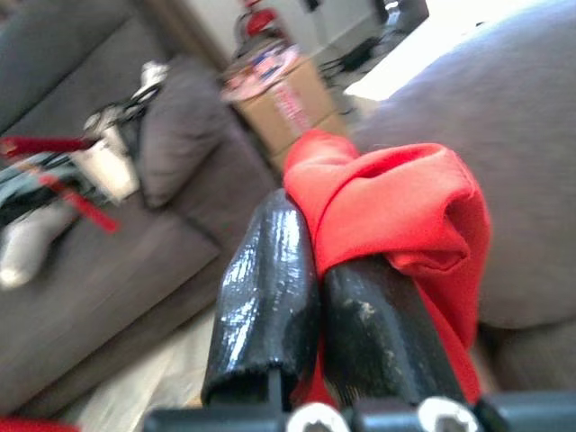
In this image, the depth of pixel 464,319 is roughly 8.3 centimetres.
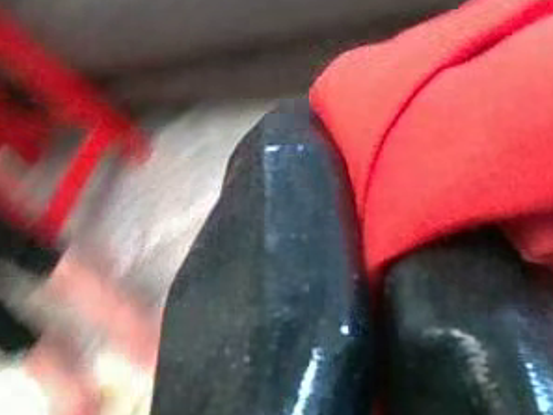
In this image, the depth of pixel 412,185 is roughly 6.2 centimetres.
